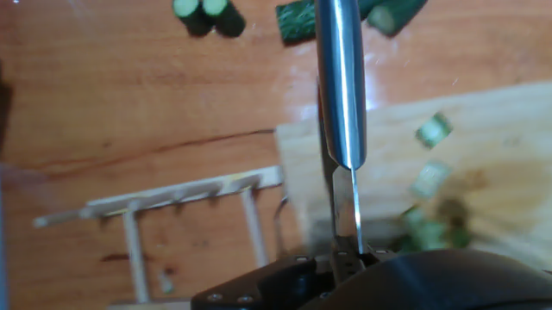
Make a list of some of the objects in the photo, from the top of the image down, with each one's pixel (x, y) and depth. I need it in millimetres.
1. green cucumber piece: [296, 20]; 377 mm
2. cucumber slice: [437, 127]; 371 mm
3. wooden cutting board: [498, 150]; 361 mm
4. cucumber slice: [434, 174]; 371 mm
5. white rack: [149, 200]; 412 mm
6. cucumber slice: [414, 216]; 373 mm
7. cucumber slice: [430, 237]; 362 mm
8. green cucumber piece: [459, 238]; 367 mm
9. green cucumber piece: [406, 244]; 375 mm

